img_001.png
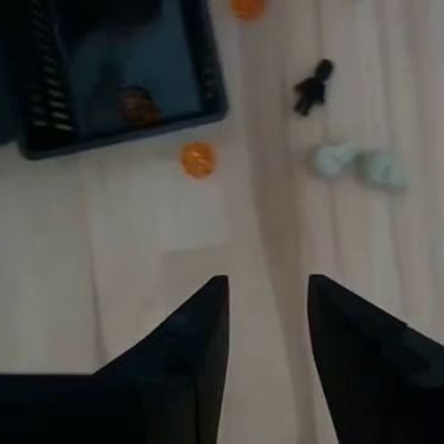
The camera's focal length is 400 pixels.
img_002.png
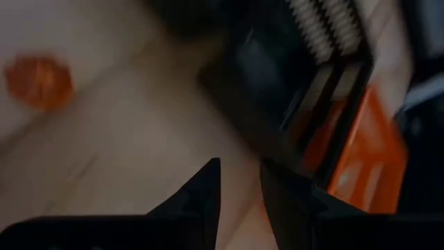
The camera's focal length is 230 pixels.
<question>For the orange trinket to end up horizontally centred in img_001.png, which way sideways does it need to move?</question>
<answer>Right.</answer>
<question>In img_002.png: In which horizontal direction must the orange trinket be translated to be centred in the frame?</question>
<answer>Right.</answer>
